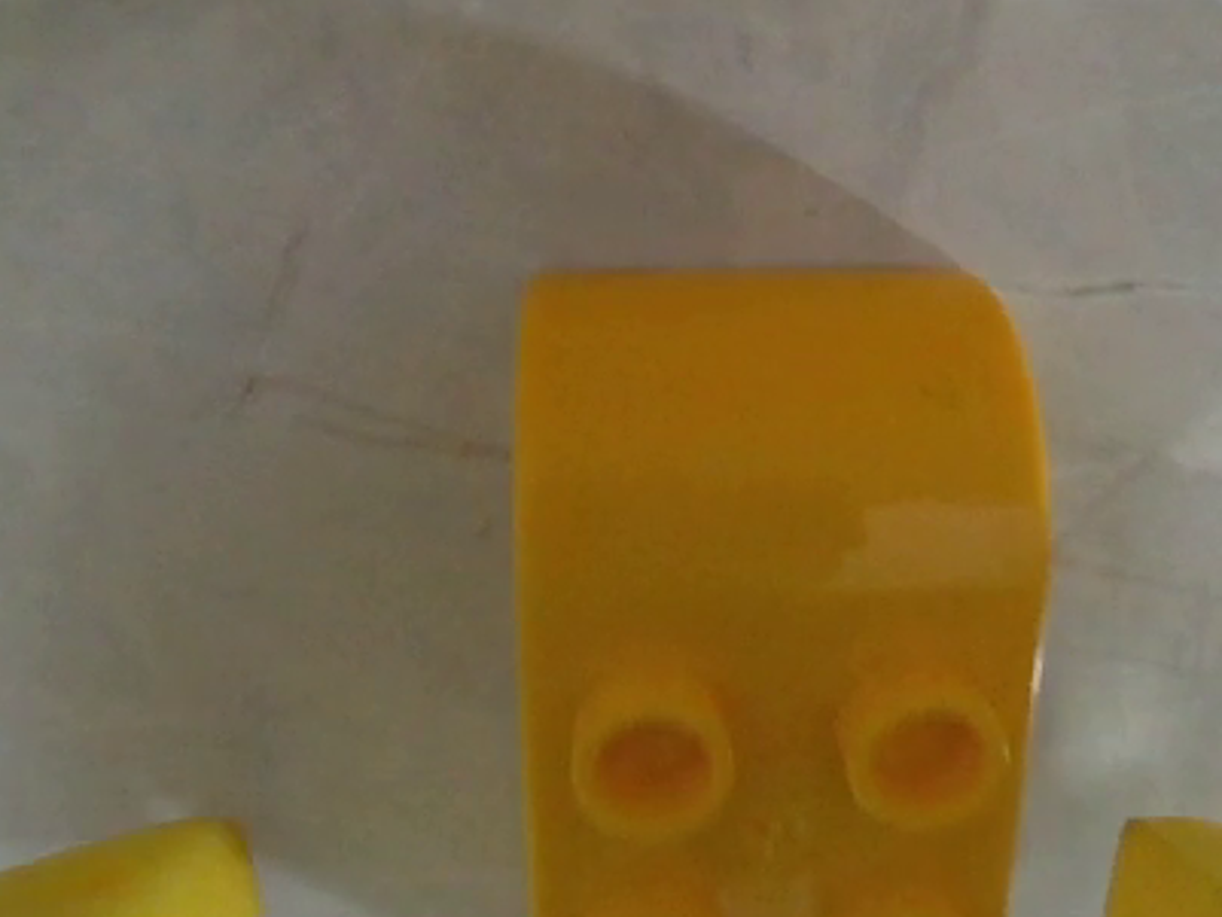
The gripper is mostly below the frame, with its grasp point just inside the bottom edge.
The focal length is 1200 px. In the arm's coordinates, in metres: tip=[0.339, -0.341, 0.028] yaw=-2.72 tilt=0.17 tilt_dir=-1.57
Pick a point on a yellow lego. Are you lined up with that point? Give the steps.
Yellow lego: at (769, 671)
Going straight down, the gripper lands at: (684, 883)
Error right in the image ≈ 0.004 m
Error up in the image ≈ 0.027 m
Image right, in the arm's axes = (cos(yaw), sin(yaw)) = (cos(-2.72), sin(-2.72)) = (-0.912, -0.409)
Image up, in the arm's axes = (-sin(yaw), cos(yaw)) = (0.409, -0.912)
Move = error right · image right + error up · image up = 0.004 · (-0.912, -0.409) + 0.027 · (0.409, -0.912) = (0.007, -0.026) m
Target = tip + move = (0.339, -0.341) + (0.007, -0.026) = (0.346, -0.367) m
Distance to move = √(0.007² + (-0.026)²) = 0.027 m
Lined up (within 0.02 m)? 0.027 ≥ 0.02, so no
